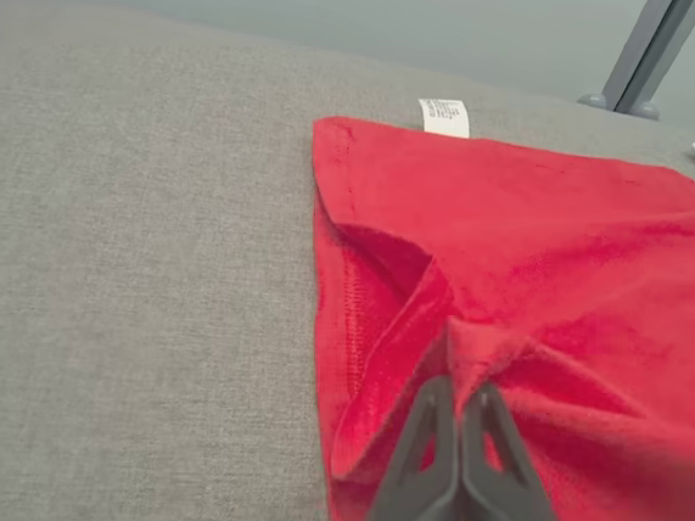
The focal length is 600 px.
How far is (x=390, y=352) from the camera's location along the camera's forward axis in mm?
218

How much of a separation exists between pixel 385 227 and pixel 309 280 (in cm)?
4.3

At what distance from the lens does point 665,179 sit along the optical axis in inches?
12.95

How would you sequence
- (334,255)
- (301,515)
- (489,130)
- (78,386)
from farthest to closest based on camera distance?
(489,130)
(334,255)
(78,386)
(301,515)

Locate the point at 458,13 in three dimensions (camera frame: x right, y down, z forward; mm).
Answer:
(119, -260, 661)

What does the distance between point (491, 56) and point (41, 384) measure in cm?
60.8

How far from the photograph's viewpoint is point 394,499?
0.076m

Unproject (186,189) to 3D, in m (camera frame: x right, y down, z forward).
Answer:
(-0.068, -0.030, 0.288)

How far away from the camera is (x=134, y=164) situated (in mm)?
296

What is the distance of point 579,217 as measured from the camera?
294 mm

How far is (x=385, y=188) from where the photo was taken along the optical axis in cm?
29.4

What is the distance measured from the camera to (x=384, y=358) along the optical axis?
0.713ft

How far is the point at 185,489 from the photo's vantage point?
0.631 ft

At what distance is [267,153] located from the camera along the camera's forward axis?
0.314 meters

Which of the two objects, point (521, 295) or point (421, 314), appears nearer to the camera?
point (421, 314)

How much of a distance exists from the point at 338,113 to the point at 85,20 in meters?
0.161

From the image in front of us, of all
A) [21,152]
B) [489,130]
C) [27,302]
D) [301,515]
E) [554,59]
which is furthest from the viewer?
[554,59]

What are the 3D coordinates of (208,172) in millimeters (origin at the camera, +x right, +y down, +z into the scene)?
(-61, -39, 297)

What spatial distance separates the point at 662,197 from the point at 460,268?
0.149m

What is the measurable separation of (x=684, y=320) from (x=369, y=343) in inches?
6.00

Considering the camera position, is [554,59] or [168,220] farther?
[554,59]

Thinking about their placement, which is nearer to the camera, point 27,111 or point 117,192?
point 117,192

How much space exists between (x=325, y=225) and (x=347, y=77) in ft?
0.489
